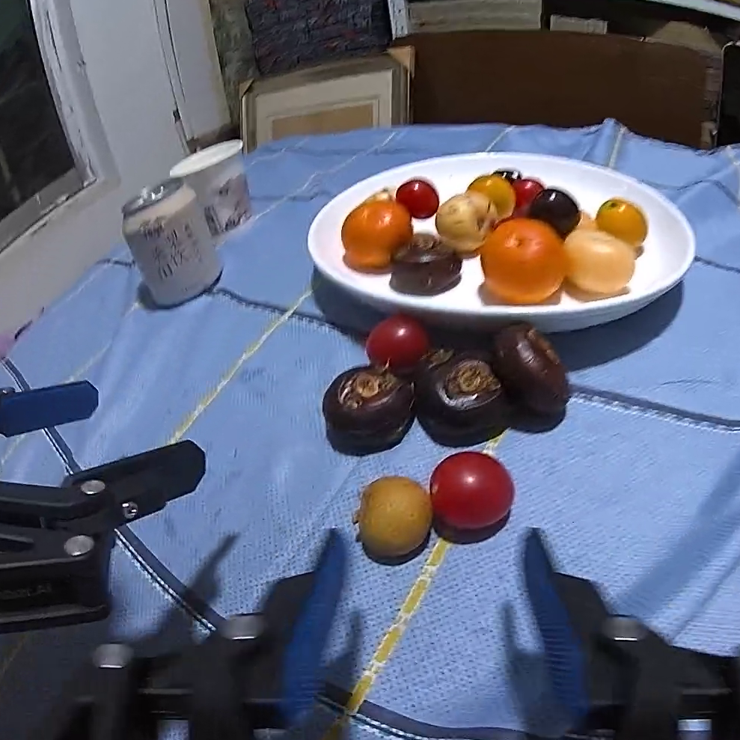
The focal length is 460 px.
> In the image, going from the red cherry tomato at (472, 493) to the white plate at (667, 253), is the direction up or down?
Up
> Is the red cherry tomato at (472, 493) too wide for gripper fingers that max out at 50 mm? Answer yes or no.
No
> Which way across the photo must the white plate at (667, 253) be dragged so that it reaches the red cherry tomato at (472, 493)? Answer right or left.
Left
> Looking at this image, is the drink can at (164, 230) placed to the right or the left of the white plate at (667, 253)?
Left
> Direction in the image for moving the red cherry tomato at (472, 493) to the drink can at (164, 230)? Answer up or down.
Up
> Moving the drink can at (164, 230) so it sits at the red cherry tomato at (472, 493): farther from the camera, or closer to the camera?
Closer
